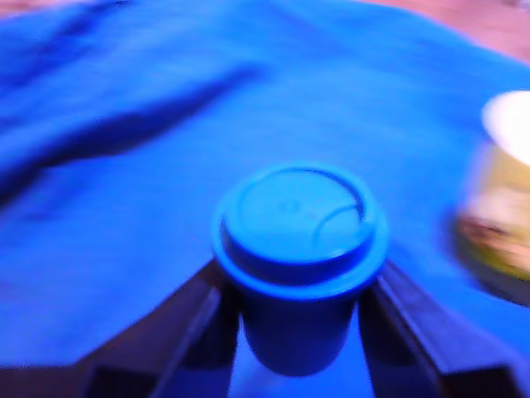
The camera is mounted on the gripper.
Q: Width of the cup at <300, 232> please.
A: Something like 3.0 cm.
